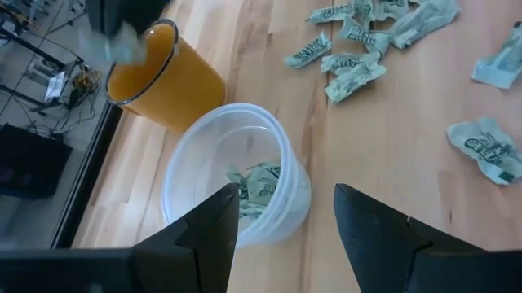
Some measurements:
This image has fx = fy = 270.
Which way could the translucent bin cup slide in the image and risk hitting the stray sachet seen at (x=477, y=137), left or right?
right

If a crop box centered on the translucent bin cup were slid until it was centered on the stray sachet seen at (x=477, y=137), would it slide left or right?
right

